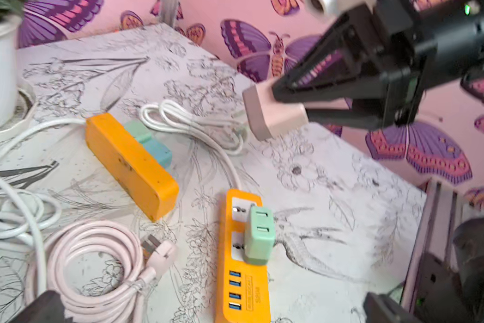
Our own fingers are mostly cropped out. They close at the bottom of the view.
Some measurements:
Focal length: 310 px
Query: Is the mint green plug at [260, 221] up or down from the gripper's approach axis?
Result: down
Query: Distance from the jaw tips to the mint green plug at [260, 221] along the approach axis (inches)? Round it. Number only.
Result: 8
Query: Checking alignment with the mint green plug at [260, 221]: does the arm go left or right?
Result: right
